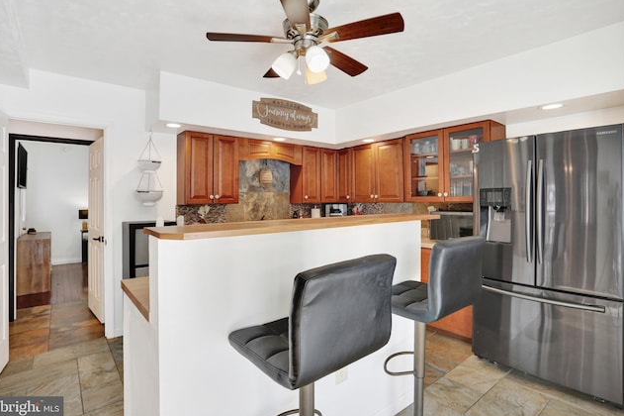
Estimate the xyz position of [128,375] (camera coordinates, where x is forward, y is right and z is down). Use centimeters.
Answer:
(190, -108, 99)

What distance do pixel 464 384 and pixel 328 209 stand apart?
3.10 meters

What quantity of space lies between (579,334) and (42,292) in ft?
21.9

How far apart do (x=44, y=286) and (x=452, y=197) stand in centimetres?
606

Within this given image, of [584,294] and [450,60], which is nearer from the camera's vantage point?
[584,294]

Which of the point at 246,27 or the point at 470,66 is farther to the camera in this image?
the point at 470,66

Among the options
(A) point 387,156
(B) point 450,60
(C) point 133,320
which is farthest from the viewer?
(A) point 387,156

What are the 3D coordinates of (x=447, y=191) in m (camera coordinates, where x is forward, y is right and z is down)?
(3.52, 1.47, -0.18)

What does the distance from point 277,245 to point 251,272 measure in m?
0.19

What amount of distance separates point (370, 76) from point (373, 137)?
931 millimetres

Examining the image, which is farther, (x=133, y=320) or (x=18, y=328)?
(x=18, y=328)

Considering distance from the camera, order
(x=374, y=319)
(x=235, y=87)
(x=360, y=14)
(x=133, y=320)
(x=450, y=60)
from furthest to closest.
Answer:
(x=235, y=87)
(x=450, y=60)
(x=360, y=14)
(x=133, y=320)
(x=374, y=319)

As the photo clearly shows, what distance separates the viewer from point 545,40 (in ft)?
8.30

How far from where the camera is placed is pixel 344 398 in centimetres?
191

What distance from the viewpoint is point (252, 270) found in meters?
1.54

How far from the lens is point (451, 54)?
277 centimetres

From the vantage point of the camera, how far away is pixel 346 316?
3.71 feet

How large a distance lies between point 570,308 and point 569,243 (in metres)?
0.48

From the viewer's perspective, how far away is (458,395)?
2433 mm

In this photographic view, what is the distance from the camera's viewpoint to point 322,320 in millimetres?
1065

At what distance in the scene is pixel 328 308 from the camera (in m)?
1.08

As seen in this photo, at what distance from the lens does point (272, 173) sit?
15.3 feet

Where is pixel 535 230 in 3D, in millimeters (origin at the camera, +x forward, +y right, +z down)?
(2524, 1742, 174)
